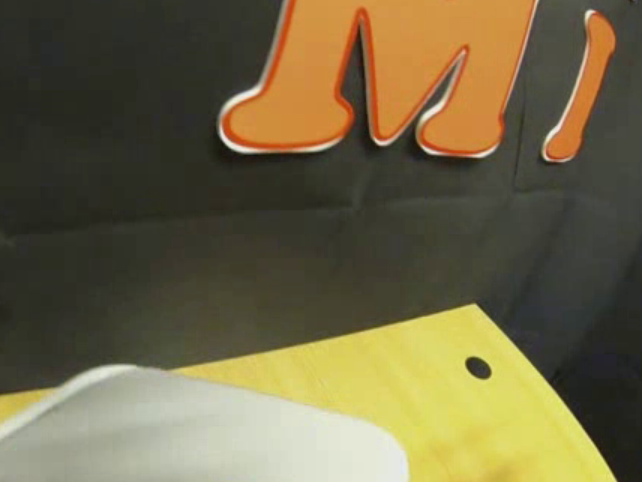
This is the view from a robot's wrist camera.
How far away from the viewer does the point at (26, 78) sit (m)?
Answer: 0.246
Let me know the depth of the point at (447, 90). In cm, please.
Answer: 45.8
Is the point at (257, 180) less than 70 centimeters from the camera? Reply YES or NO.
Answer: YES
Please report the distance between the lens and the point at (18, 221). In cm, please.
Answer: 31.5
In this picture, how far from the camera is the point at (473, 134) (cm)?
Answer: 53.1
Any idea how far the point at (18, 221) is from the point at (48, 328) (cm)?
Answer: 16.9
